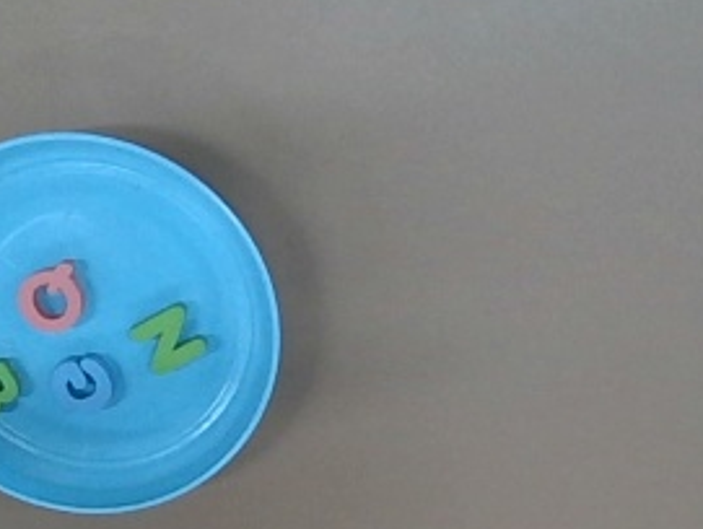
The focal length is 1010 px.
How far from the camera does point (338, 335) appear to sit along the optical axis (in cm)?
53.1

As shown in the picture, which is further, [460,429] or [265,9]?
[460,429]

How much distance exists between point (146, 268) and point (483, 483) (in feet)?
0.711

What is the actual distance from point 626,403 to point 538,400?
4.8 cm

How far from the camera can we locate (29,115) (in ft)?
1.664

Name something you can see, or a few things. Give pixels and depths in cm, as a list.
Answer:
- blue plate [79, 322]: 52.2 cm

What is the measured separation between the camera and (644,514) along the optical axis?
553mm

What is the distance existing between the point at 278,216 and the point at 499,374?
144 millimetres

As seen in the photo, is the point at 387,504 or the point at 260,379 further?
the point at 387,504

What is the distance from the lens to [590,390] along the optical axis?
537 millimetres

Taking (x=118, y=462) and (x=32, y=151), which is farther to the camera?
(x=118, y=462)

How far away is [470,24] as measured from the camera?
497mm

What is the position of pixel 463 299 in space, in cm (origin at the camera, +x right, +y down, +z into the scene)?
(5.8, 1.9, 52.6)

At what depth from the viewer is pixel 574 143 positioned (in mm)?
509

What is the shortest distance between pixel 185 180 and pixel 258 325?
82mm

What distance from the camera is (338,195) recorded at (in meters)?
0.515

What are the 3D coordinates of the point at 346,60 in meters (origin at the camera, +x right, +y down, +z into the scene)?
(-0.002, -0.097, 0.501)

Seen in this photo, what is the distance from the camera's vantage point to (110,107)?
0.506 m
